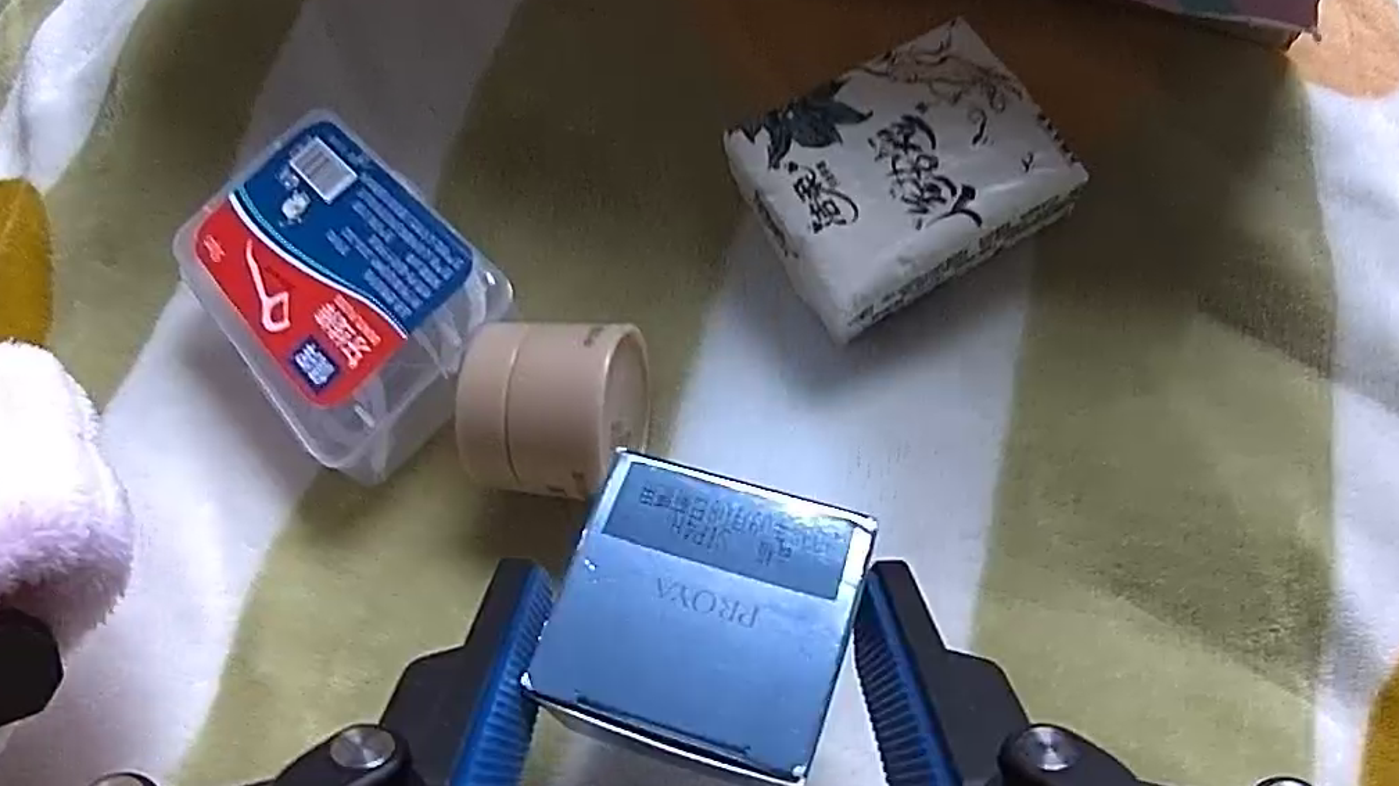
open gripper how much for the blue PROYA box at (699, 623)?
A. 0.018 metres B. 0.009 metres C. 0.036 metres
C. 0.036 metres
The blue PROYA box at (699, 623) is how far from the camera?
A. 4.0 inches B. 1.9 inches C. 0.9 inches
A. 4.0 inches
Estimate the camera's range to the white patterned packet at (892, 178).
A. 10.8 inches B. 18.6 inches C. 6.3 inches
C. 6.3 inches
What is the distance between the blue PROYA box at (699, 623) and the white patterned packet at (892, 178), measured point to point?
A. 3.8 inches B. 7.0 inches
A. 3.8 inches
